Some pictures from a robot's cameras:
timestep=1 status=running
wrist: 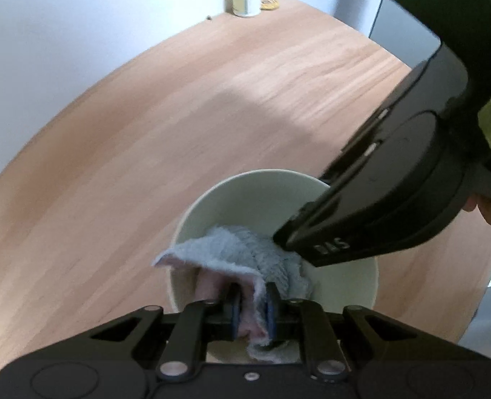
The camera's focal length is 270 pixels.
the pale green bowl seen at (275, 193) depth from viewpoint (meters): 0.16
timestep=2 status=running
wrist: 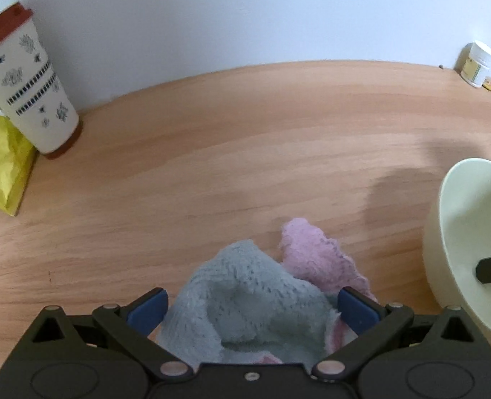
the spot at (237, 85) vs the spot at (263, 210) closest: spot at (263, 210)
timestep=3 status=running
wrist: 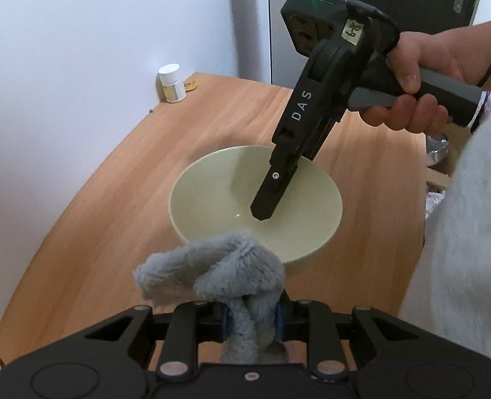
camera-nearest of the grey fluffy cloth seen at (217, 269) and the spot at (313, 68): grey fluffy cloth seen at (217, 269)
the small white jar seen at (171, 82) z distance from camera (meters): 0.45
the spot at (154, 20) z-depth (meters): 0.37
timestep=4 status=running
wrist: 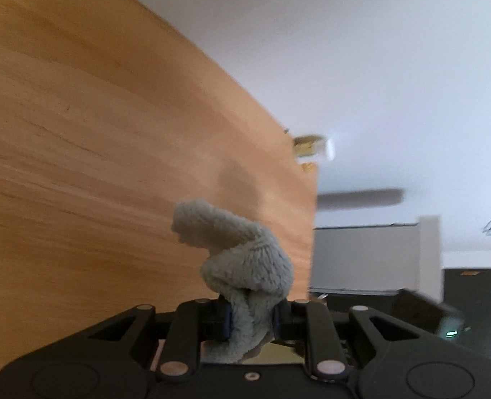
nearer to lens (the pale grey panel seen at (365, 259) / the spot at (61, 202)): spot at (61, 202)
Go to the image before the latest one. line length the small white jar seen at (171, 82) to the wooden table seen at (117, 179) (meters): 0.20
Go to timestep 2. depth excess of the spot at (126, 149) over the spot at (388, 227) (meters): 0.07
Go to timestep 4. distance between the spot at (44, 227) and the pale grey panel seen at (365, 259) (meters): 0.63
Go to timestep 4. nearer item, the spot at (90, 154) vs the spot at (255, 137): spot at (90, 154)
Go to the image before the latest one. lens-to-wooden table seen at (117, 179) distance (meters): 0.39
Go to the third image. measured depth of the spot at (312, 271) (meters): 0.30
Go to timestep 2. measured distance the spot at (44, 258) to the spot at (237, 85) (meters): 0.28
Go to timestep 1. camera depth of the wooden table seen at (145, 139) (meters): 0.25
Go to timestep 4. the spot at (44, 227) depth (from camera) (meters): 0.16
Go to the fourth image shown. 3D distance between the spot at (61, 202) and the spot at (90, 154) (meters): 0.05
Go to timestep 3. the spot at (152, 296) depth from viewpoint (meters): 0.11
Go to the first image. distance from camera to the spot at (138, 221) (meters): 0.23
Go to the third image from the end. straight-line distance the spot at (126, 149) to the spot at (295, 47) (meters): 0.22
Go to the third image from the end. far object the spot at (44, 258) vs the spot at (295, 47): spot at (295, 47)
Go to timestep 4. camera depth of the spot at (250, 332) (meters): 0.10
